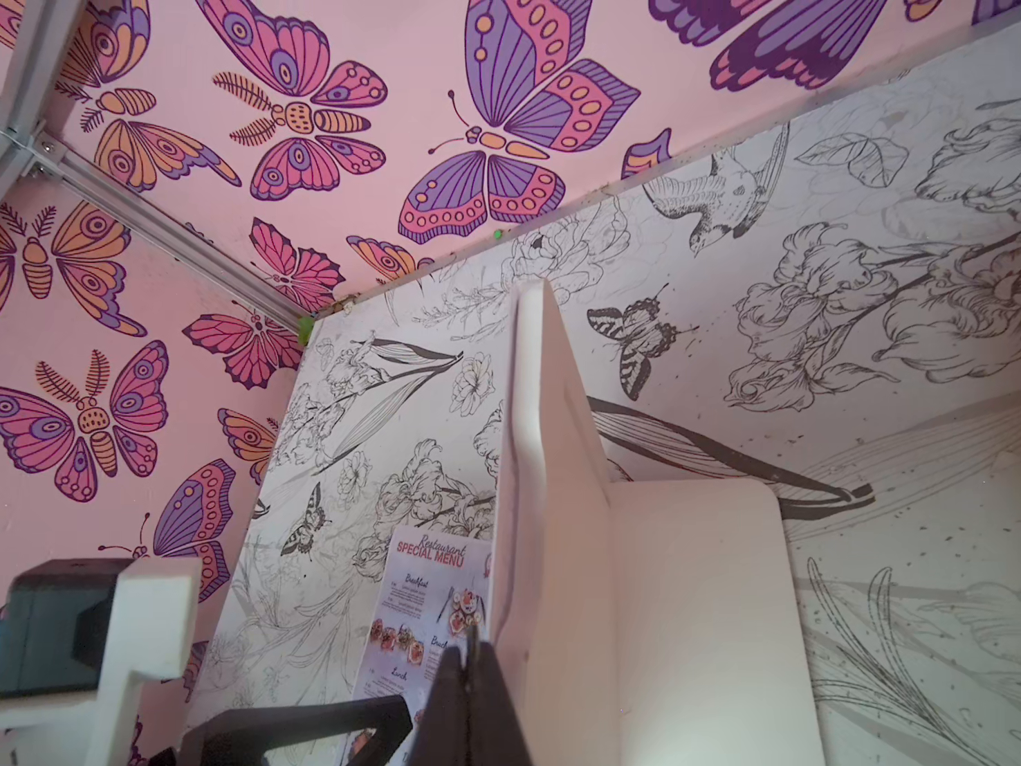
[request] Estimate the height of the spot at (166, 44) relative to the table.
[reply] 0.316 m
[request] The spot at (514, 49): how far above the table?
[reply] 0.137 m
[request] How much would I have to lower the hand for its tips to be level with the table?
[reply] 0.230 m
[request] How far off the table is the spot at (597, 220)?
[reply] 0.000 m
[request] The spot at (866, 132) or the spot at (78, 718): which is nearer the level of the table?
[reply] the spot at (866, 132)
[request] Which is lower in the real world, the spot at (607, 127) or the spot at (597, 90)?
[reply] the spot at (607, 127)
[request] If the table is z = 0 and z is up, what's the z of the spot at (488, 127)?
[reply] 0.095 m
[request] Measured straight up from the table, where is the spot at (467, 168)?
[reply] 0.069 m
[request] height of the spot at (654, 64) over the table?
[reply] 0.067 m
